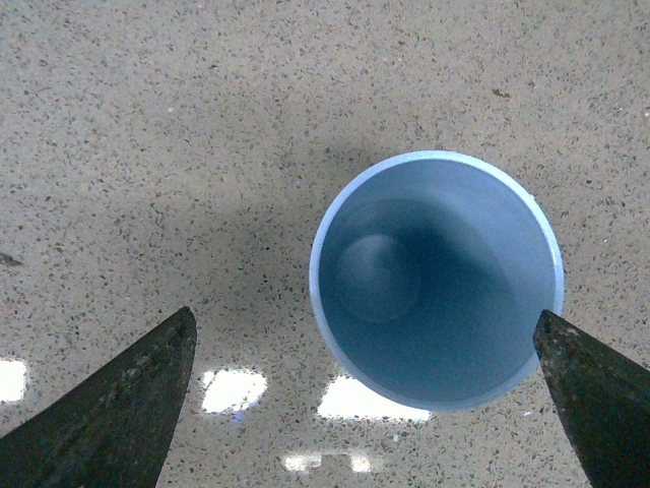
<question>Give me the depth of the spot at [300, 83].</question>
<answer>23.1cm</answer>
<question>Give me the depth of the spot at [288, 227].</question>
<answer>22.2cm</answer>
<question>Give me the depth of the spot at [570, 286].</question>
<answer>22.8cm</answer>
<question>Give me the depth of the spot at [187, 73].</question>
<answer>22.8cm</answer>
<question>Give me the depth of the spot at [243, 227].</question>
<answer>22.1cm</answer>
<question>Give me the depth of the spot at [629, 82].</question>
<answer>24.4cm</answer>
